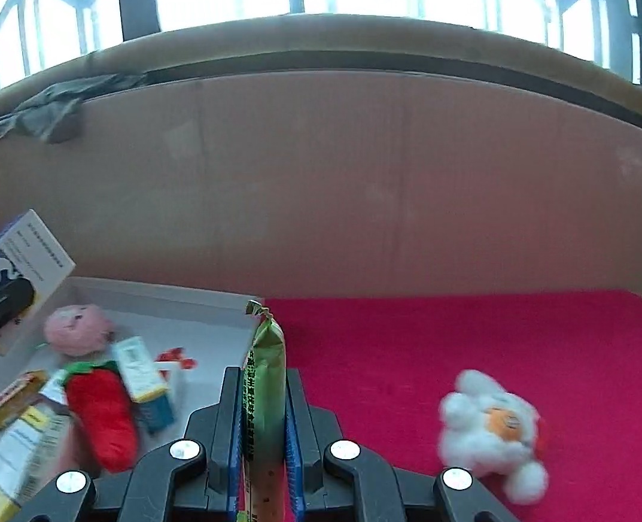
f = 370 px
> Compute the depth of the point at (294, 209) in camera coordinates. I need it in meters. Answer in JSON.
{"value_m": 0.390}
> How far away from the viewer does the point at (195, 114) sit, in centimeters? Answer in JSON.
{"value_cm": 33.7}
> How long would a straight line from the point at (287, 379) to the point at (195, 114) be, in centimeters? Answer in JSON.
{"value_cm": 31.4}
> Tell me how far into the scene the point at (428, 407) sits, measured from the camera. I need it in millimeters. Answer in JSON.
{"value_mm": 284}
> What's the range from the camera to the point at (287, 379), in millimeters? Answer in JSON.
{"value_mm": 110}
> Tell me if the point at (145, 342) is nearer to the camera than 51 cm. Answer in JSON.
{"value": true}
